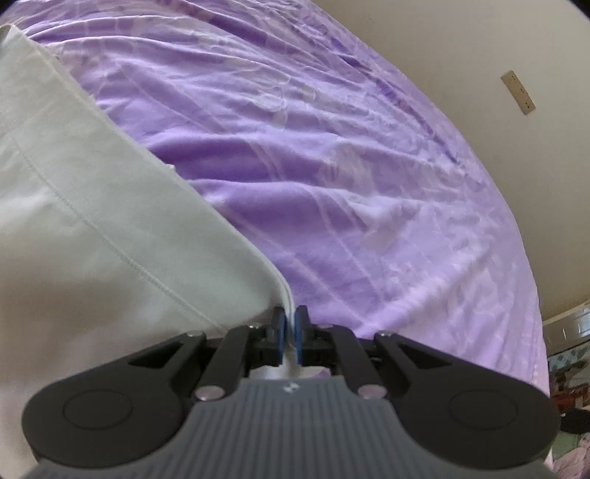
From the camera's viewpoint, is point [107, 79] closer in than the point located at [92, 221]?
Answer:
Nope.
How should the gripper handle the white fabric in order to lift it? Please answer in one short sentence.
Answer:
Pinch its folded edge gently between the fingertips and lift slowly.
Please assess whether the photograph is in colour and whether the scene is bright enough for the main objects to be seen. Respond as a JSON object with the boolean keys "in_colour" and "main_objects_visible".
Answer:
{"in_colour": true, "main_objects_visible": true}
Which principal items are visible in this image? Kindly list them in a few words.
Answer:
White fabric, patterned purple fabric, black gripper, wall plate
